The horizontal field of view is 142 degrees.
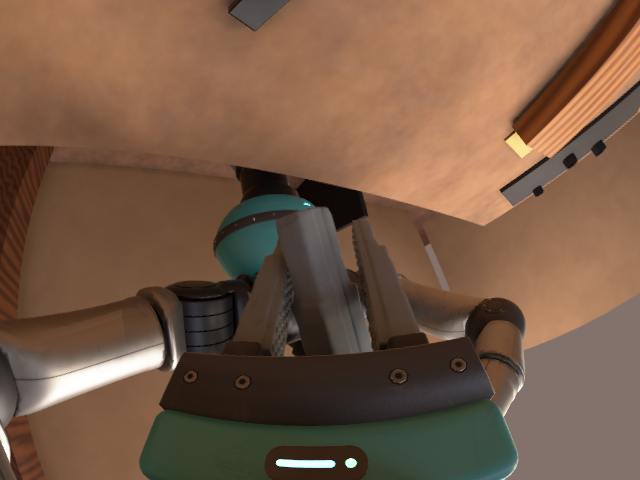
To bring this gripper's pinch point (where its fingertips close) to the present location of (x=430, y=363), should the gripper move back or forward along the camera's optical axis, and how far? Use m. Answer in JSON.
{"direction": "back", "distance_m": 0.115}

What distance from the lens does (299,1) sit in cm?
17.9

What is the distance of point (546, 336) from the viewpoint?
208.5 centimetres

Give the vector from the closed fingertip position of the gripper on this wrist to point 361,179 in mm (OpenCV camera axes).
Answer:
(82, -122, 356)

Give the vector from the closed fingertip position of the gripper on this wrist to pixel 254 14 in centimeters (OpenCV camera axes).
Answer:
(-6.3, -19.9, -0.4)

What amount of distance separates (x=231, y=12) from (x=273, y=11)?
1.50 inches

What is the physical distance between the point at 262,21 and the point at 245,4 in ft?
0.082

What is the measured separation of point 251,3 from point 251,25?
0.023 m

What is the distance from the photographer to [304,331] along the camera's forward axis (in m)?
0.106

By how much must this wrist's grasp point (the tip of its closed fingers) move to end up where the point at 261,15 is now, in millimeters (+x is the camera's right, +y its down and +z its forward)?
(-57, -200, -1)

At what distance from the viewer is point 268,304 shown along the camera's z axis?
0.314 ft

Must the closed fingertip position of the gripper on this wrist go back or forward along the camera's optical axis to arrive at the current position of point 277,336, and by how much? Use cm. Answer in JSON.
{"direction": "back", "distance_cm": 8.0}

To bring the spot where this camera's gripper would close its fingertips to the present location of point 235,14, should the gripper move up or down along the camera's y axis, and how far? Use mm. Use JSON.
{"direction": "up", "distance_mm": 196}

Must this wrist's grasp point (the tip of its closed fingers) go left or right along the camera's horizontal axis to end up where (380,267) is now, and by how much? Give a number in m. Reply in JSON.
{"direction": "right", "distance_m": 0.022}

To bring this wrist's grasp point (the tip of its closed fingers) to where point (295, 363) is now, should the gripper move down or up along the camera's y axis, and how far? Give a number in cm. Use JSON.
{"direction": "down", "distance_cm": 3.4}

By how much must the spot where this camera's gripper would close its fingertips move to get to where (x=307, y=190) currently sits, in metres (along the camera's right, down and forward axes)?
(-0.095, -0.356, 1.687)

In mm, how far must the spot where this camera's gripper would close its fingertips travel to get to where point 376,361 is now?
117

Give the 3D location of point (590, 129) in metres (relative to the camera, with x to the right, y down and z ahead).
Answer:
(0.994, -0.406, 0.505)

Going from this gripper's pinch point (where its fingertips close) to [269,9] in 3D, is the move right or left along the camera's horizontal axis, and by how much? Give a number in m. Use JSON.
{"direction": "left", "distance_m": 0.049}

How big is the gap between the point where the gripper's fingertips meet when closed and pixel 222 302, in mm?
194
